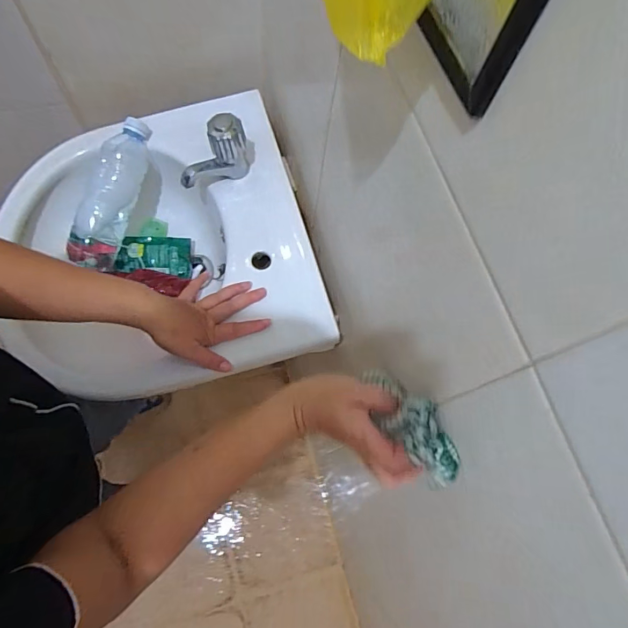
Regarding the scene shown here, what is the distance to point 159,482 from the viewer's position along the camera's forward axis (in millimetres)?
372

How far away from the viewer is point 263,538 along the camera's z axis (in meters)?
1.195

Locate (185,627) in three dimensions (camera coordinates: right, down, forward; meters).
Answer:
(-0.327, 0.801, 1.098)

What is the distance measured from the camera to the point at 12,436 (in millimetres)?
463

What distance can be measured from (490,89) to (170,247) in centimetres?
57.3

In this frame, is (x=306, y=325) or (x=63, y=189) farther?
(x=63, y=189)

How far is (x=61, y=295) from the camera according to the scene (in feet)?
1.328

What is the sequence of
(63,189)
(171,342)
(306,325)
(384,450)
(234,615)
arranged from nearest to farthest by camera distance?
1. (384,450)
2. (171,342)
3. (306,325)
4. (63,189)
5. (234,615)

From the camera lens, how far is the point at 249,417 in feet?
1.314

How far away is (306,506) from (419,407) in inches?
39.20

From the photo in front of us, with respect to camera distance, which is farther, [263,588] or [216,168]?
[263,588]

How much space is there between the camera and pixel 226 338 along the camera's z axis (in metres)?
0.524

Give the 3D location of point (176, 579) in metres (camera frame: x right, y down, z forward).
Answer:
(-0.365, 0.703, 1.137)

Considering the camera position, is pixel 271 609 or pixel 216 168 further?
pixel 271 609

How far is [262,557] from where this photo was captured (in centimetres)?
117.6

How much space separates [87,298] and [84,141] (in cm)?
34.3

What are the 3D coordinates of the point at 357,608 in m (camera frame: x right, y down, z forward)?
(0.114, 0.778, 1.132)

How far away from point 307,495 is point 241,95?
1.024m

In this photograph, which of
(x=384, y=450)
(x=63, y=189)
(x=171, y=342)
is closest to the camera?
(x=384, y=450)

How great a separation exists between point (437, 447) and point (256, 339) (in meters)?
0.276

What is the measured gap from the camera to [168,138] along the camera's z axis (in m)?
0.642

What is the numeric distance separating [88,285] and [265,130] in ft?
1.191

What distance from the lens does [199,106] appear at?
0.649m
